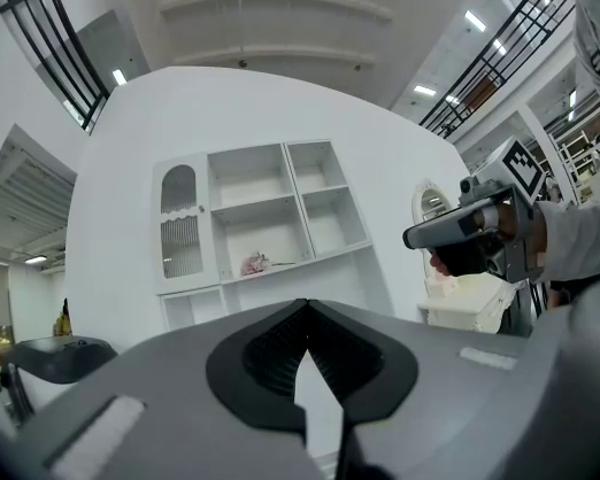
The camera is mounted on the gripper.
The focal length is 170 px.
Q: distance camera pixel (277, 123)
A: 1112 mm
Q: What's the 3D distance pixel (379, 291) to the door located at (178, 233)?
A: 978 mm
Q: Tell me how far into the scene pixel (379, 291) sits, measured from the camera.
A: 826 mm
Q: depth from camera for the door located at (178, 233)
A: 663 mm
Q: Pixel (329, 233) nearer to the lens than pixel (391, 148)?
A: yep
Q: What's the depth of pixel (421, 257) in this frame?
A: 1104 mm
